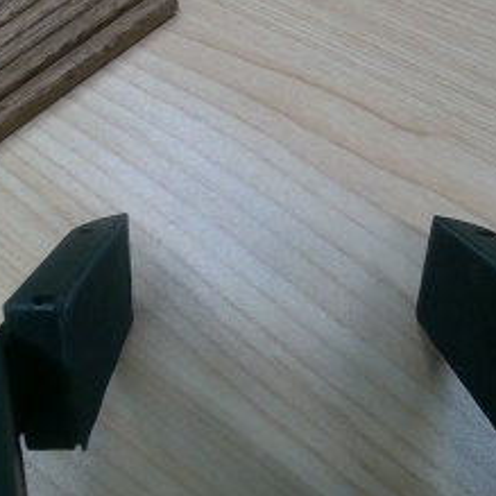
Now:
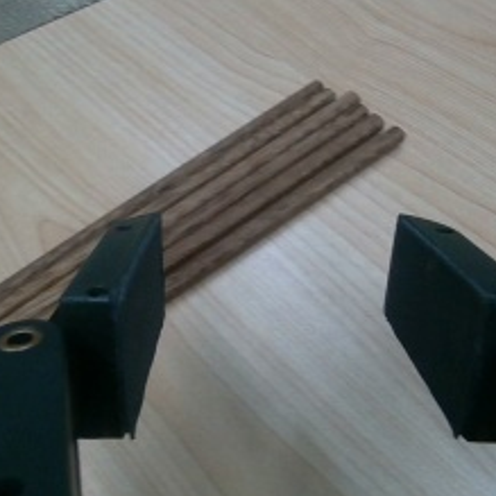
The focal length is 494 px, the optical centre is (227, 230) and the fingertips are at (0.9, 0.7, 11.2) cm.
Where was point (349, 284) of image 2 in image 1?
[96, 196]
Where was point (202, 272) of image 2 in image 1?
out of view
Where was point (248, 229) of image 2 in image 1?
out of view
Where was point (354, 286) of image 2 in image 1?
[102, 198]
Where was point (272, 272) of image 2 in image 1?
out of view
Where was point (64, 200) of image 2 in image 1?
out of view
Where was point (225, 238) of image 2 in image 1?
out of view
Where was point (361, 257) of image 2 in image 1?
[114, 160]
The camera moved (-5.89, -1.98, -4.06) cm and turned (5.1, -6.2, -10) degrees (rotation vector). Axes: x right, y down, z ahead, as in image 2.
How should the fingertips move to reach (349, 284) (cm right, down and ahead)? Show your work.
Match in image 1: (96, 196)
Lens distortion: small
With the camera's turn undone = (96, 196) rotated by (-5.1, 6.2, 10) degrees = (156, 223)
Shift in x = 156 - 349 = -193 px
Pixels from centre = 156 - 227 = -71 px
Depth = (focal length * move right - pixels from centre * move ahead) / shift = (494 * (-5.89) - (-71) * (-4.06)) / (-193) = (-2909.66 - 288.26) / (-193) = -3197.92 / (-193) = 16.6 cm
Right of the camera = (x - centre x) * depth / focal length = (349 - 227) * 16.6 / 494 = 4.1 cm
Down from the camera = (y - centre y) * depth / focal length = (284 - 230) * 16.6 / 494 = 1.8 cm
From the fingertips = (right, down, depth) - fingertips = (4.1, 1.8, 16.6) - (0.9, 0.7, 11.2) = (3.2, 1.1, 5.4) cm
Is that point where the fingertips would close? no
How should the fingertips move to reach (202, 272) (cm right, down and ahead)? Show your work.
Match in image 1: out of view, so can't triangulate
Estimated depth ≈ 16.4 cm
Right of the camera = (x - centre x) * depth / focal length = (202 - 227) * 16.4 / 494 = -0.8 cm
Down from the camera = (y - centre y) * depth / focal length = (272 - 230) * 16.4 / 494 = 1.4 cm
From the fingertips = (right, down, depth) - fingertips = (-0.8, 1.4, 16.4) - (0.9, 0.7, 11.2) = (-1.7, 0.7, 5.2) cm
Is that point where the fingertips would close? no
